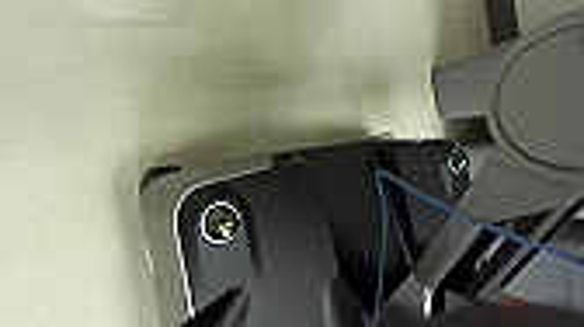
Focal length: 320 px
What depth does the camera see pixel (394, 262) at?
Roughly 58.9 centimetres.
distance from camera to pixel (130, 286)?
Roughly 61.0 centimetres.
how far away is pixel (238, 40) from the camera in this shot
Roughly 75.5 centimetres.
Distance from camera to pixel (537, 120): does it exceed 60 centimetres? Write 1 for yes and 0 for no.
0
